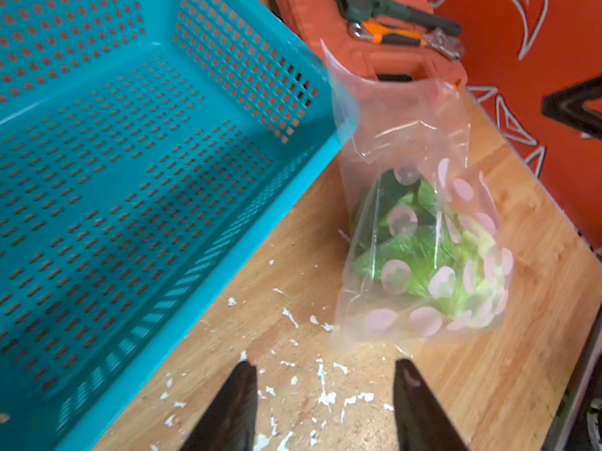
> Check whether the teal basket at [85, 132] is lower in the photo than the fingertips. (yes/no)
no
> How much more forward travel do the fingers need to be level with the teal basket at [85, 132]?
235 millimetres
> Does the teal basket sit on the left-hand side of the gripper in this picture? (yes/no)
yes
